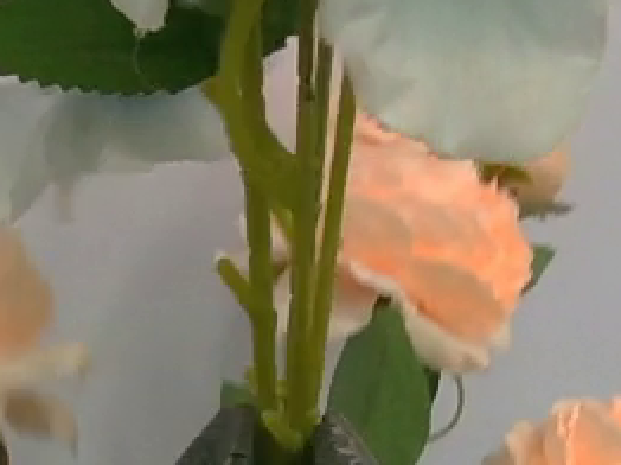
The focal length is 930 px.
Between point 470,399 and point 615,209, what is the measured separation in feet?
0.337

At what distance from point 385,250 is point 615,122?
0.223 m

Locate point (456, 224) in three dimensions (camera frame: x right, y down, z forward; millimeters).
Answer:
(32, -2, 207)

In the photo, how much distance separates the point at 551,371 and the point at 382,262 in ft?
0.764

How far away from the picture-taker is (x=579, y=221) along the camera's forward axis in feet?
1.299

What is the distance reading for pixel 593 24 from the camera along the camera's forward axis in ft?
0.334

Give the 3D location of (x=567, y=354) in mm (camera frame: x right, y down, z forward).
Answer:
(115, 55, 412)

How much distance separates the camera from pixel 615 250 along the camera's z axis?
409 mm

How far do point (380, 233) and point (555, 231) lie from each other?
20.8 cm

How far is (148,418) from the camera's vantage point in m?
0.313

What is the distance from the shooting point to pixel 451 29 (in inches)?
3.88

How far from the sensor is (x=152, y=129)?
0.433 feet

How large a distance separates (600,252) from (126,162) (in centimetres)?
31.3

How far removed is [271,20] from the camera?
124mm

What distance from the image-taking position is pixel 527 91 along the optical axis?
101 mm

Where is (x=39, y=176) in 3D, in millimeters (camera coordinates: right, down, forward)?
(-39, -8, 133)

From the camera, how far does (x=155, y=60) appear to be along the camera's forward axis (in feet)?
0.397
